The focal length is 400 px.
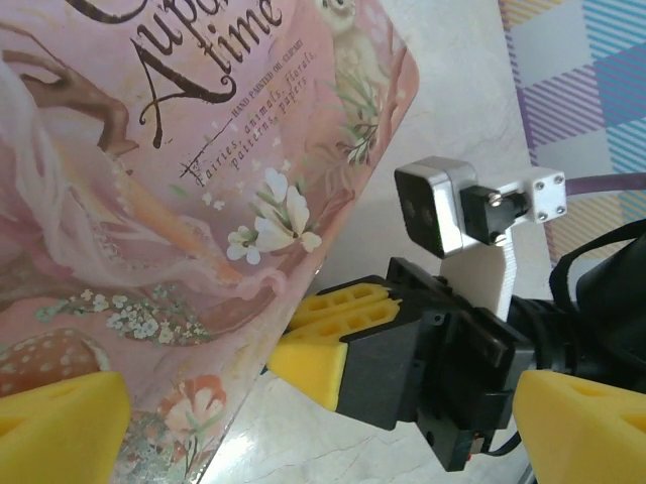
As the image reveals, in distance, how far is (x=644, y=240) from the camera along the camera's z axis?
17.8 centimetres

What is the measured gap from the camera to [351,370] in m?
0.170

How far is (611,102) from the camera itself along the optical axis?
1.668 feet

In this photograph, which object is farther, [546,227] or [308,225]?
[546,227]

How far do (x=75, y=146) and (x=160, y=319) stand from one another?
0.160ft

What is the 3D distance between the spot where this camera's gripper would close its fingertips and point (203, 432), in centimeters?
4.3

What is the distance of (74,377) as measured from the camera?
9.3 centimetres

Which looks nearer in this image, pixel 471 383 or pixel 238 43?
pixel 238 43

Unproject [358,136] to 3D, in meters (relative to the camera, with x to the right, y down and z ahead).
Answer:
(0.017, -0.044, 0.163)

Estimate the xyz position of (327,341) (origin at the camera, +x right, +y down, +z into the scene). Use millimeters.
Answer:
(4, 42, 171)

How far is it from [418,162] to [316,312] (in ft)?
0.293

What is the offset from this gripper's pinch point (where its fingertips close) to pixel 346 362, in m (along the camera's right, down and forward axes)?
(0.012, 0.015, 0.075)

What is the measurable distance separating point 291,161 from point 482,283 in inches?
4.43

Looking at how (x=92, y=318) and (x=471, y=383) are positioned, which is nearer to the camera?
(x=92, y=318)

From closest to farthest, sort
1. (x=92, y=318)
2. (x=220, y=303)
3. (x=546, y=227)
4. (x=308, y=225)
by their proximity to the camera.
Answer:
(x=92, y=318)
(x=220, y=303)
(x=308, y=225)
(x=546, y=227)

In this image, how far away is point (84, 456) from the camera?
0.078 meters

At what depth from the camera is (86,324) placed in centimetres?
9.5

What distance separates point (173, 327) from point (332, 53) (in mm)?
120

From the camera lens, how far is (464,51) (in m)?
0.433

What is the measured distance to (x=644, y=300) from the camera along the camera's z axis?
169mm

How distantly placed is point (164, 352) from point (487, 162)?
42.1 centimetres

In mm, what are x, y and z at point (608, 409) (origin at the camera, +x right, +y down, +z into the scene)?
(52, 30, 70)

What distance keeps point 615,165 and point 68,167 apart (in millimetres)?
627

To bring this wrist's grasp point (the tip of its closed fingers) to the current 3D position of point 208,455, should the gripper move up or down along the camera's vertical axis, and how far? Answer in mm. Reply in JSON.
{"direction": "down", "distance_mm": 26}

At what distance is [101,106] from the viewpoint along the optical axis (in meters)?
0.102

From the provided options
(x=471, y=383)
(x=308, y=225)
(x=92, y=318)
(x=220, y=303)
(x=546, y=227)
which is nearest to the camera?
(x=92, y=318)

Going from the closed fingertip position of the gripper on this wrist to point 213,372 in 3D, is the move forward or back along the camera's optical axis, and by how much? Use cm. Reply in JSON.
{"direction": "forward", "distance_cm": 2.2}
